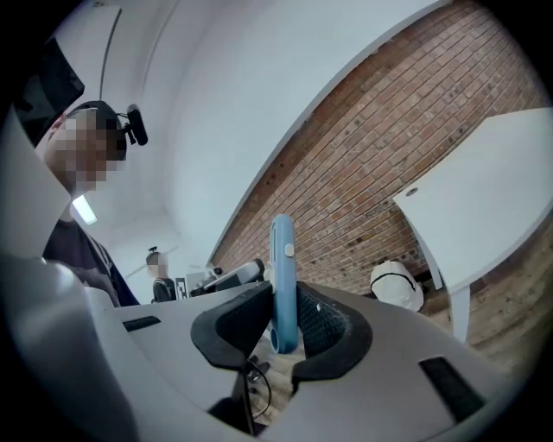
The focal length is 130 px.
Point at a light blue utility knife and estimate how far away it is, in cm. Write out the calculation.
Location: (282, 280)
Opposite edges: (270, 284), (296, 283)
Span in the image = sqrt((296 - 270)^2 + (284 - 283)^2) = 26 px
Physical span: about 2.1 cm
Distance = focal length * physical span / span in the image = 130 * 2.1 / 26 = 10.5 cm
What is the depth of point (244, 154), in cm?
85.3
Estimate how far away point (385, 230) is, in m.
0.701
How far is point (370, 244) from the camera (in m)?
0.790
